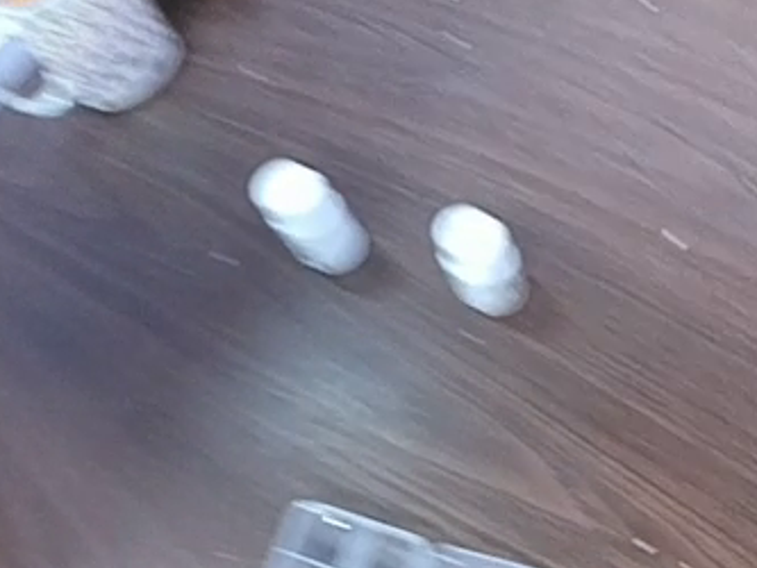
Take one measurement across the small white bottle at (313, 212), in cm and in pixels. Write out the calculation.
True span ≈ 3.6 cm
Opposite edges: (282, 237), (337, 194)
Span in pixels = √((337 − 282)² + (237 − 194)²) = 70 px
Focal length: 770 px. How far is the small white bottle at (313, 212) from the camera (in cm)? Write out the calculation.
Depth = focal length × true span ÷ span in pixels = 770 × 3.6 ÷ 70 = 39.6 cm
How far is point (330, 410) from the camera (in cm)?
38.4
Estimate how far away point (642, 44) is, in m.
0.412
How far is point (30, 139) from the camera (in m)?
0.569
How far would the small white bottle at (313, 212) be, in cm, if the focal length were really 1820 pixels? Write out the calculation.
Depth = focal length × true span ÷ span in pixels = 1820 × 3.6 ÷ 70 = 93.6 cm
